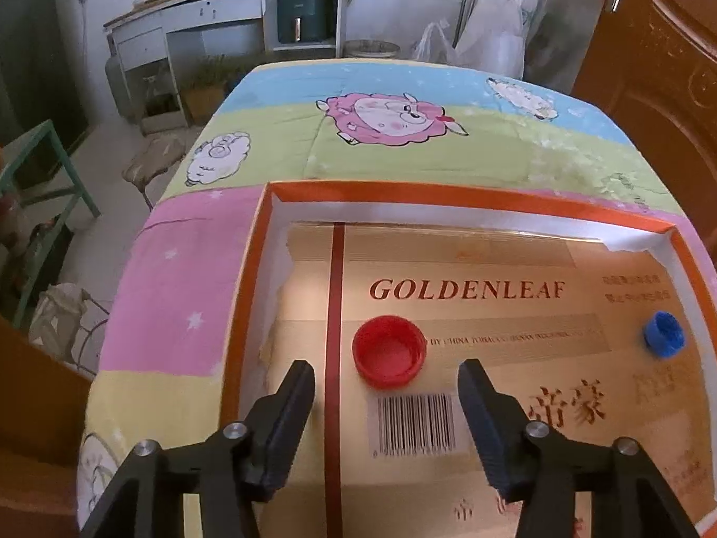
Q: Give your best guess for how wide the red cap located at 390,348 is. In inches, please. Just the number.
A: 1.2
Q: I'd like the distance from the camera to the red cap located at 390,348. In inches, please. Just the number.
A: 5.5
